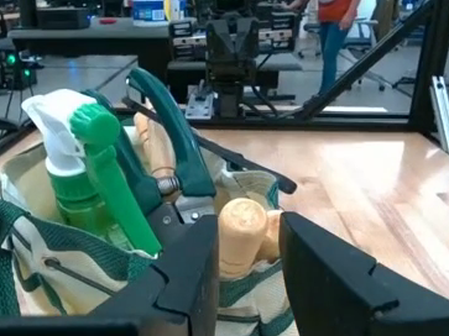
<question>what is distance of the spray bottle at (103, 178) to the camera</question>
<answer>17.3 centimeters</answer>
<question>Which sits further from the lens, the spot at pixel (204, 124) or the spot at pixel (386, 77)?</question>
<answer>The spot at pixel (386, 77)</answer>
<question>The spot at pixel (41, 258) is how far from the spot at pixel (220, 109)?</question>
<answer>59.6 centimeters</answer>
<question>The spot at pixel (423, 67) and the spot at pixel (41, 258): which is further from the camera?</question>
<answer>The spot at pixel (423, 67)</answer>
<question>Checking: how far is the spot at pixel (287, 121) from my camera right now?</question>
<answer>75.2 centimeters</answer>
